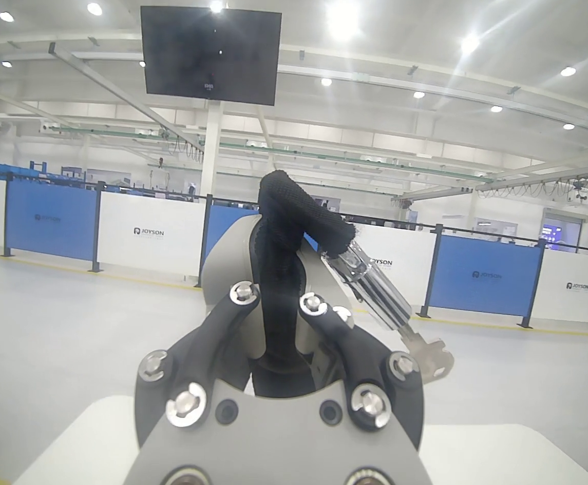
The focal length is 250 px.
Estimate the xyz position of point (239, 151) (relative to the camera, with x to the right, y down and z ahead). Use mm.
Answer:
(-1177, -1981, 5251)

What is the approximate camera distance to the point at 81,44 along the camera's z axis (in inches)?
134.67

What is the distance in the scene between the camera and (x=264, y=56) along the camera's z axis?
8.433 ft

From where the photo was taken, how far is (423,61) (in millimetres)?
3332

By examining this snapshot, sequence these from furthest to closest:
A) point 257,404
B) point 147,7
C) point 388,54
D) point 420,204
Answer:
point 420,204, point 388,54, point 147,7, point 257,404

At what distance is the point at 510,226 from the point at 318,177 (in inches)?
159.11

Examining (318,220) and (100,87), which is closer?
(318,220)

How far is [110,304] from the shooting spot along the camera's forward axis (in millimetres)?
2195

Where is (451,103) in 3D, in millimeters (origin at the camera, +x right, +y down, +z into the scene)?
(2677, -2367, 4152)

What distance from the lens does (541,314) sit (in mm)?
2950

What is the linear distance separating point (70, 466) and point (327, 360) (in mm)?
514

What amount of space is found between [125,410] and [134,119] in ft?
19.160

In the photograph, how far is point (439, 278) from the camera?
9.457 ft

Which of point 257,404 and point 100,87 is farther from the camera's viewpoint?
point 100,87

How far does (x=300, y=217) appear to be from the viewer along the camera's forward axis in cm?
10.8

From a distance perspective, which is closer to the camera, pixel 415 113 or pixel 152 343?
pixel 152 343

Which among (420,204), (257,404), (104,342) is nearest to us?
(257,404)

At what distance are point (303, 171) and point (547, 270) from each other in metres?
4.427

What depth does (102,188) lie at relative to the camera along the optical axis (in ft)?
9.714

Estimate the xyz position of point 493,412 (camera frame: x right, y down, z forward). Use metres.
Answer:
(1.249, 1.065, 1.480)

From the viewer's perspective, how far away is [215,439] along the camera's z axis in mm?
52

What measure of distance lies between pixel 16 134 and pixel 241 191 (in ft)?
15.927

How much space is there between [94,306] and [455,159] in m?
6.476
